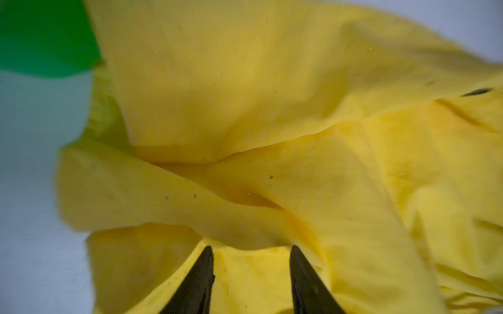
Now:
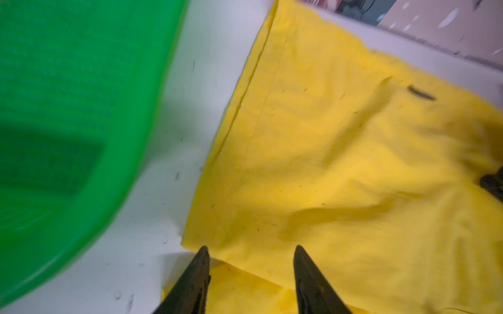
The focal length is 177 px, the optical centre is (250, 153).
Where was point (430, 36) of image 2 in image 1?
out of view
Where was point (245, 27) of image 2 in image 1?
out of view
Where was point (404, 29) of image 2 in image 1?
out of view
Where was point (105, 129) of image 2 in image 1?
out of view
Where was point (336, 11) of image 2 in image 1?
out of view
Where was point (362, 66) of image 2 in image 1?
out of view
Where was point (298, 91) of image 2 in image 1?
out of view
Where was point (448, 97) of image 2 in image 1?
out of view
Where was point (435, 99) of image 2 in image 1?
out of view
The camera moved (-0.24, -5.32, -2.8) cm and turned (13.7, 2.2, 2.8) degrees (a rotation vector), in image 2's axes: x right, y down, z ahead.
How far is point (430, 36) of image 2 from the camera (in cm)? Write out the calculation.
In image 1: out of view, so can't triangulate
Estimated depth ≈ 34.6 cm
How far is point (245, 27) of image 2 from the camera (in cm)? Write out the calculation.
In image 1: out of view, so can't triangulate
Estimated depth ≈ 23.3 cm
